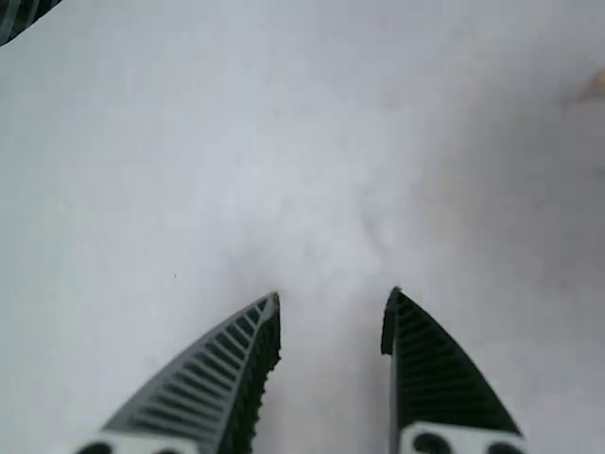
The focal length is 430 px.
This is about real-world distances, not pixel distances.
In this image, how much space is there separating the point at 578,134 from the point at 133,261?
0.20m

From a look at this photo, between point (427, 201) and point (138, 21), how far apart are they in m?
0.26

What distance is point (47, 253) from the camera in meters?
0.25

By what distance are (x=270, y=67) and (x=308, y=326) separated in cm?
13.9

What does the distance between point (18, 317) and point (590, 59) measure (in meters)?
0.30

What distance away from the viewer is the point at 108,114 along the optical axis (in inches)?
11.17

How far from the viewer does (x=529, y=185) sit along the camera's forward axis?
139 millimetres

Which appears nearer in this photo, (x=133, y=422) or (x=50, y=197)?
(x=133, y=422)

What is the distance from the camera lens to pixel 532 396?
0.12m

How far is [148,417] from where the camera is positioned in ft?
0.27

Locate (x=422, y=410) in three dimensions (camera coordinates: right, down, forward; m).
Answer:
(0.024, 0.036, 0.084)

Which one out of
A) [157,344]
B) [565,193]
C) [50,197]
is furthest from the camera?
[50,197]

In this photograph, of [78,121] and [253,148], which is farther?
[78,121]

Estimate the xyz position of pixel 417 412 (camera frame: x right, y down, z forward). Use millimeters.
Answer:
(23, 36, 84)

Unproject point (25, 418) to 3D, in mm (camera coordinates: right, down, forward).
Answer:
(-138, 95, 212)

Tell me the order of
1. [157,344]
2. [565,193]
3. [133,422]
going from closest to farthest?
[133,422] → [565,193] → [157,344]

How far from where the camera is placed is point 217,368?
96mm

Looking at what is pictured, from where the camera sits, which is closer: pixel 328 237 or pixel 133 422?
pixel 133 422

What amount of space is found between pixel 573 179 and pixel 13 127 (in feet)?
1.25

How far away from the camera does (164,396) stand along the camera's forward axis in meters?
0.09

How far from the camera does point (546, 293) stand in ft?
0.41

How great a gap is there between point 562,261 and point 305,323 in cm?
8.7

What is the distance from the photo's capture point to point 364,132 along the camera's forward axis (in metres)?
0.18
